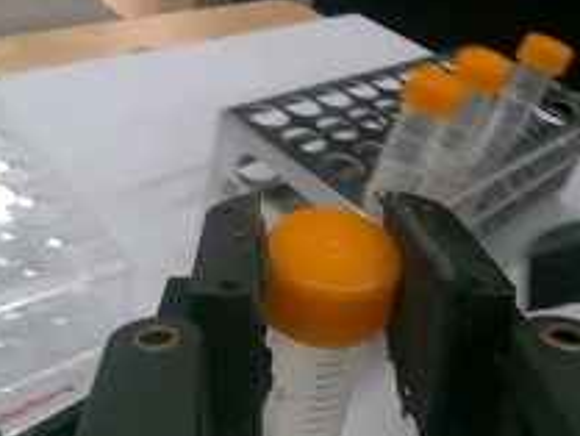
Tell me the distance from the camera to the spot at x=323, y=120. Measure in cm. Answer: 29.3 cm.
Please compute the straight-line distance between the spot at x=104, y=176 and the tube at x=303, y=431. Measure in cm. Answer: 27.4 cm.
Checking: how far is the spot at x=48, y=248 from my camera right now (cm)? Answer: 19.4 cm.
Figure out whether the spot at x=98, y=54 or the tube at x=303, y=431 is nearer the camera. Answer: The tube at x=303, y=431.
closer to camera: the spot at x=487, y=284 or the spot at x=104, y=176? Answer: The spot at x=487, y=284.
